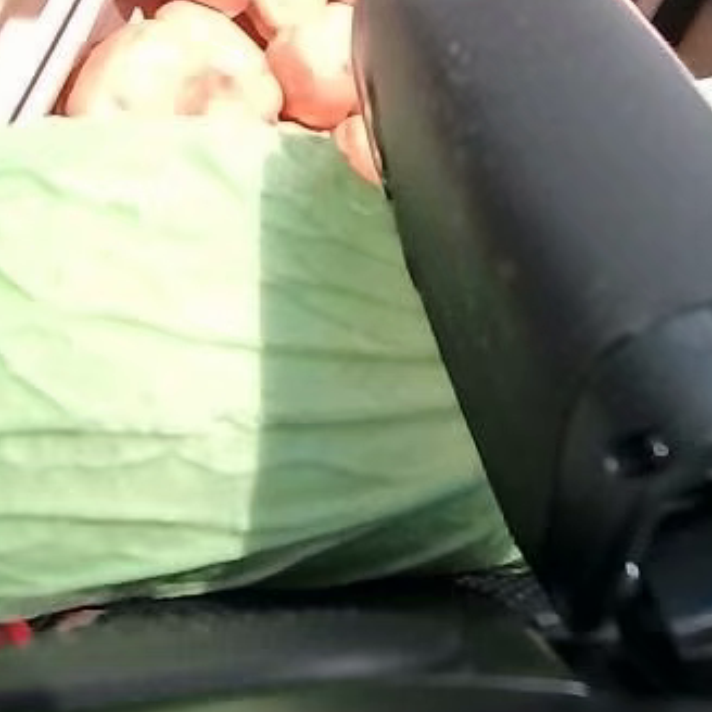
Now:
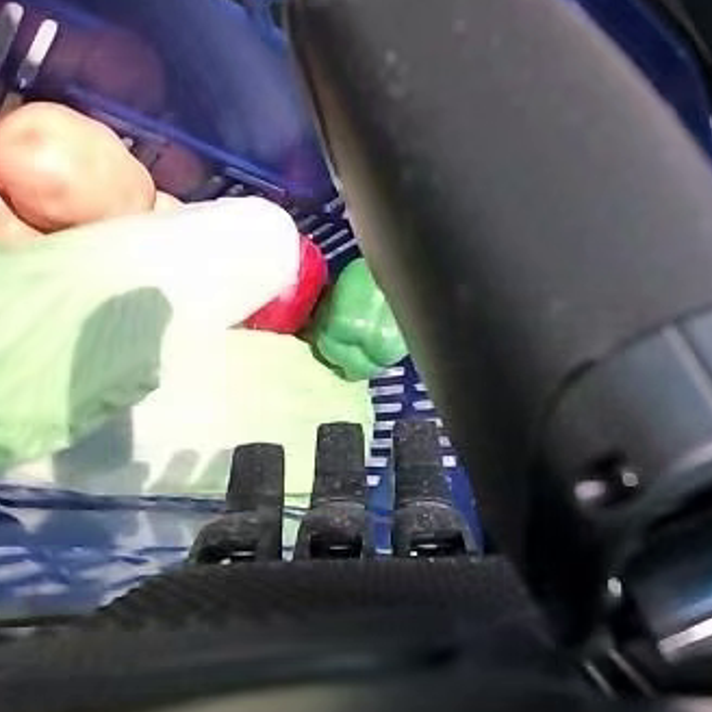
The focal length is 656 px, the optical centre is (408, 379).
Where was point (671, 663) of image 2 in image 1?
on the gripper
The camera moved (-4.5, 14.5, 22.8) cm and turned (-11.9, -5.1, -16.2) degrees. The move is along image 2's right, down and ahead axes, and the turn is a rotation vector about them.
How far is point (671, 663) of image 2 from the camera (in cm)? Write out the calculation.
Match in image 1: it moves with the camera, so can't triangulate
Depth by eye ~ 5.9 cm
